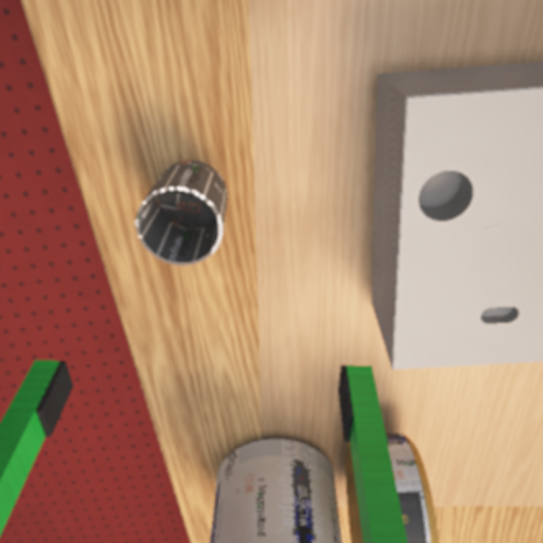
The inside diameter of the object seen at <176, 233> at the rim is 3.2 centimetres.
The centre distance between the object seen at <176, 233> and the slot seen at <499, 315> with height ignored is 13.3 centimetres.
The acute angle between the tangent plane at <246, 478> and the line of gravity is 0°.
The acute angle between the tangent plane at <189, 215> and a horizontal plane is 1°.
